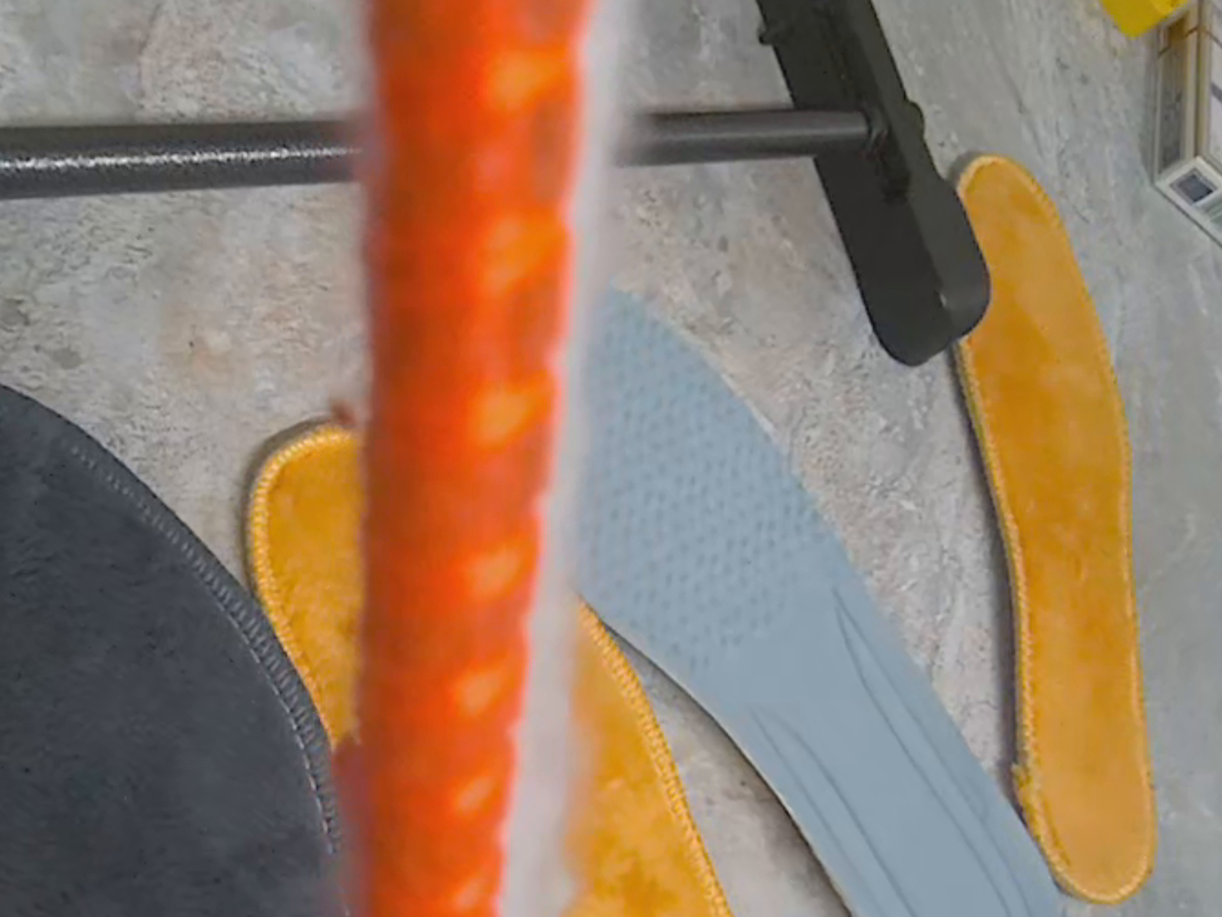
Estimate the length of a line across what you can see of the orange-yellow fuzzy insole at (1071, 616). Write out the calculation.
Real span ≈ 24.4 cm
Edge pixels: (1008, 160), (1111, 901)
Apparent span = sqrt((1111 - 1008)^2 + (901 - 160)^2) = 748 px
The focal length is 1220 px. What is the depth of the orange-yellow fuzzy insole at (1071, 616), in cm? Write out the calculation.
Depth = focal length * real span / apparent span = 1220 * 24.4 / 748 = 39.8 cm
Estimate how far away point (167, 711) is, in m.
0.242
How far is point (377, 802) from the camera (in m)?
0.069
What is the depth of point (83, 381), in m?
0.257
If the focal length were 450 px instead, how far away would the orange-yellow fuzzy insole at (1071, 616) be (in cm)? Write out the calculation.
Depth = focal length * real span / apparent span = 450 * 24.4 / 748 = 14.7 cm
